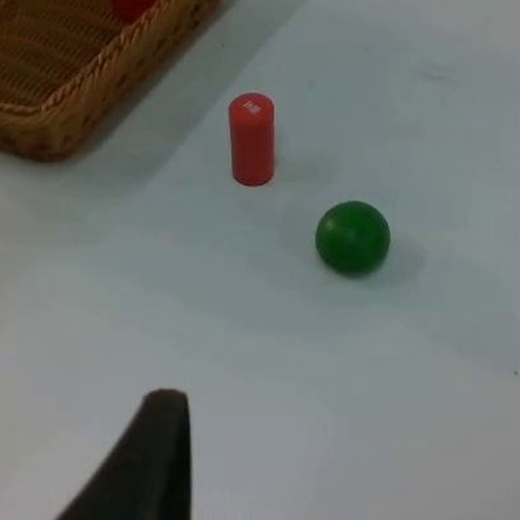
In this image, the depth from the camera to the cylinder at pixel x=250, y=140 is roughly 19.6 inches.
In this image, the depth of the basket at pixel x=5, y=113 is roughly 19.4 inches.
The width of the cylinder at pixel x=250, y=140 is 1.1 inches.
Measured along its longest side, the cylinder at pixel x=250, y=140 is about 2.5 inches.
